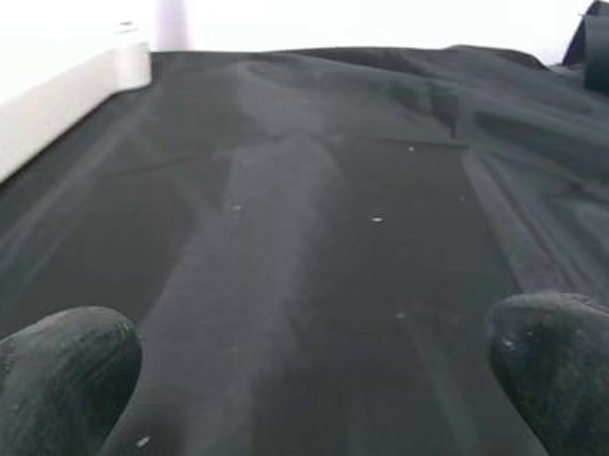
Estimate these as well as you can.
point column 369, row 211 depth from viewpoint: 233 mm
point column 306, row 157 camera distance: 279 mm
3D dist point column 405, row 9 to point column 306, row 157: 337 mm
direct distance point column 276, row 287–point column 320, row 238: 34 mm
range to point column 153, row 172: 271 mm
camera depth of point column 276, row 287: 186 mm
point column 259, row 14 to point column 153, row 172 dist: 348 mm
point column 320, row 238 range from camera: 213 mm
